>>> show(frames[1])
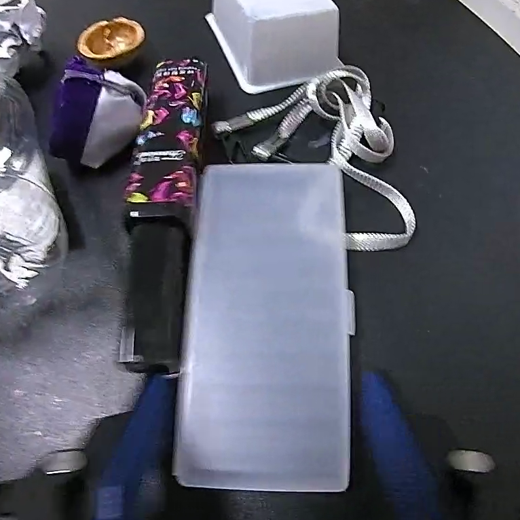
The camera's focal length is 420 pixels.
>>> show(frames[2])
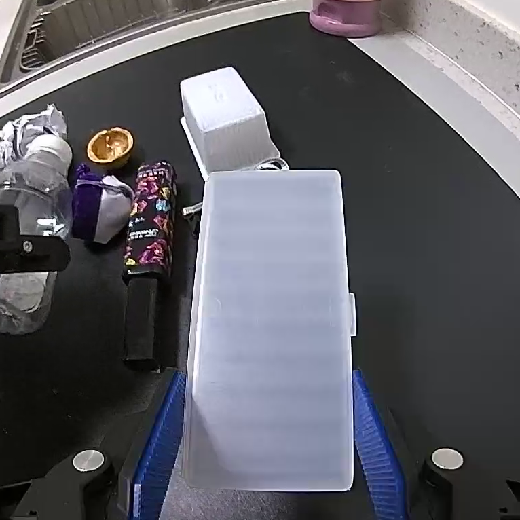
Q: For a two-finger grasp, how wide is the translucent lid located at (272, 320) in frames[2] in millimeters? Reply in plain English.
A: The true width of the translucent lid located at (272, 320) in frames[2] is 47 millimeters.
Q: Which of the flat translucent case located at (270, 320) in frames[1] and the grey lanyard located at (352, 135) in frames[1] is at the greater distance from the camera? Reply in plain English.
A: Seen from the camera, of the flat translucent case located at (270, 320) in frames[1] and the grey lanyard located at (352, 135) in frames[1] the further one is the grey lanyard.
